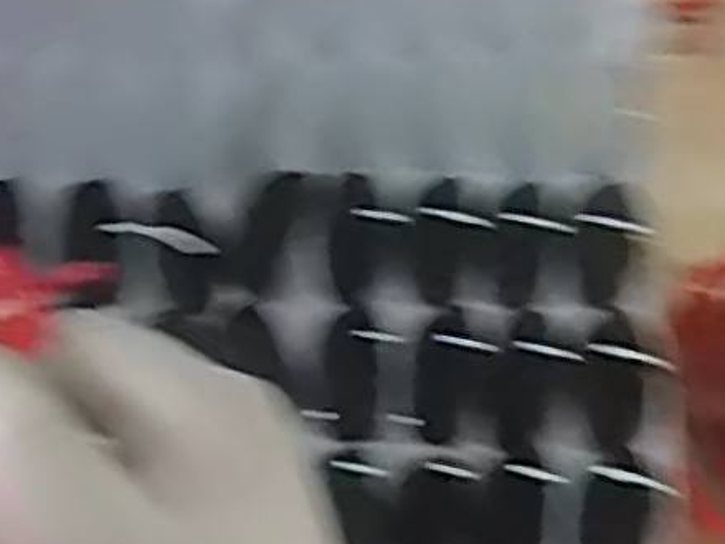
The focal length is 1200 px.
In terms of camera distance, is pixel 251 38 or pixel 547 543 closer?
pixel 547 543

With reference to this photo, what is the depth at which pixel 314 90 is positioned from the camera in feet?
1.690

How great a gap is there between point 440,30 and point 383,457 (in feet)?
0.601

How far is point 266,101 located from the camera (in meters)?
0.519

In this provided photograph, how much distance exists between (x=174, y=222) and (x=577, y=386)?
0.189 m

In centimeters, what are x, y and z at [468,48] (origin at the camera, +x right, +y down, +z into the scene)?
(4.7, -9.8, 51.7)

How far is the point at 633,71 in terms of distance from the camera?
0.537 meters

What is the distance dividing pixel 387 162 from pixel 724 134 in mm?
216

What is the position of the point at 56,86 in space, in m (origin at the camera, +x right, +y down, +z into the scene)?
(-0.138, -0.084, 0.541)

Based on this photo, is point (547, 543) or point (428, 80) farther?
point (428, 80)

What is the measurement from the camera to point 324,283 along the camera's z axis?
50.2 cm

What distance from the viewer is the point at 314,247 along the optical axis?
50.3 cm

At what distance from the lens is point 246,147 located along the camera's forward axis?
521 mm

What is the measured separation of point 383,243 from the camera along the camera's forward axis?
504 mm

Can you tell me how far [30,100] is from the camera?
1.773 ft

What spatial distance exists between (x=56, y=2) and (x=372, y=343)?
0.215m

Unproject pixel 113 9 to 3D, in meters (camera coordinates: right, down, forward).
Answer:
(-0.114, -0.121, 0.543)

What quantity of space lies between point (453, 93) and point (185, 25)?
123mm

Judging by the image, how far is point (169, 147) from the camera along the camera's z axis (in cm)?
52.2

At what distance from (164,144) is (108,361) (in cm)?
26.5
